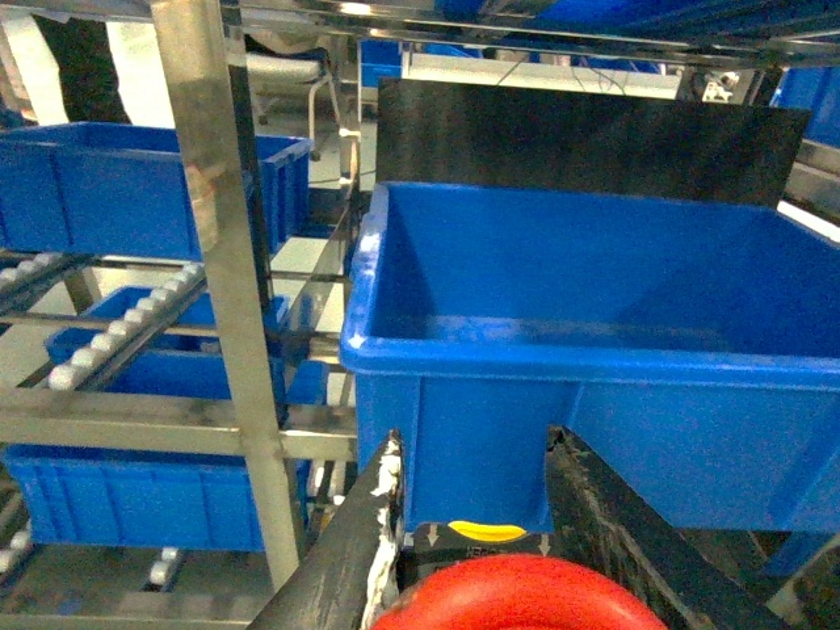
grip width for the dark flat panel at (592, 138): 4 in.
the round red domed cap at (517, 596) or the dark flat panel at (592, 138) in front: The round red domed cap.
length of the dark flat panel at (592, 138): 18 in.
